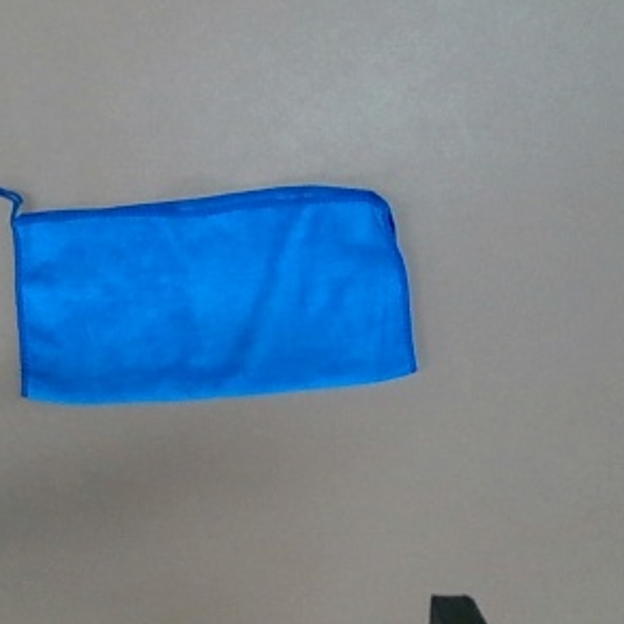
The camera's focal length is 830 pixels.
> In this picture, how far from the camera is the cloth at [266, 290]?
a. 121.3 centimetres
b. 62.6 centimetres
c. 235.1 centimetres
b
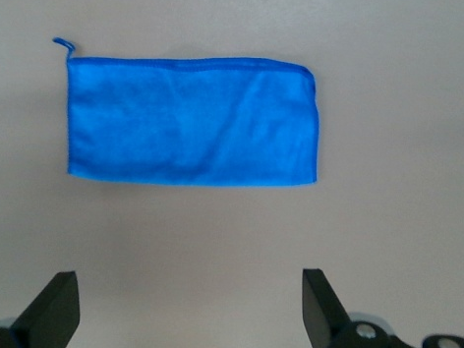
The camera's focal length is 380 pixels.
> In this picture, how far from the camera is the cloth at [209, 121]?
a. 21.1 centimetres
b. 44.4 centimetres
b
